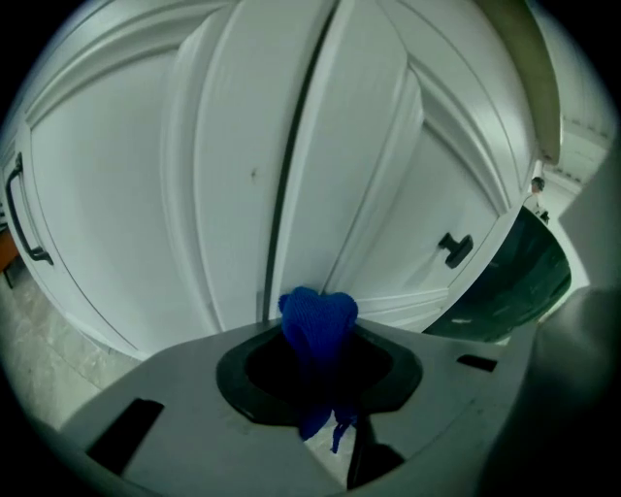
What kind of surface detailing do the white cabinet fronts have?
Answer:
Raised molding around recessed panels
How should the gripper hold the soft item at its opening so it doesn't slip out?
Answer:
Pinch it firmly around the middle
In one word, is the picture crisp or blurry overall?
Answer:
Blurry
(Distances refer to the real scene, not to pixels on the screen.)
Please determine how far apart point (373,310) and point (311,320) are. A rough figure will do. Tell me briefly.
Answer:
About 8 centimetres.
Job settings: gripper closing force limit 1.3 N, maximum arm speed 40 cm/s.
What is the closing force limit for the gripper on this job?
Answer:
1.3 N
